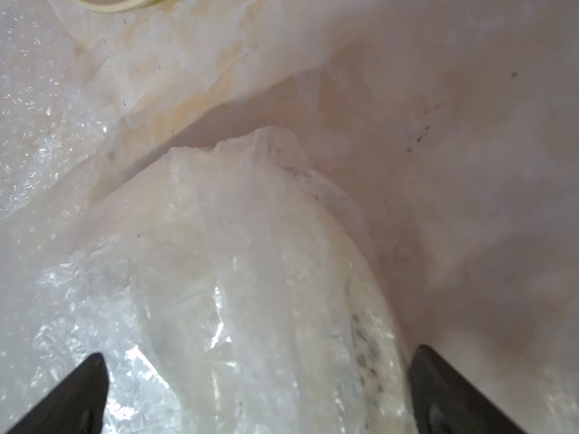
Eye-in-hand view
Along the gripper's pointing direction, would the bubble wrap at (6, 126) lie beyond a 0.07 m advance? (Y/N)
Y
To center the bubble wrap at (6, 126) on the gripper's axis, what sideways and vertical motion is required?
Approximately 0.177 m to the left and 0.021 m up.
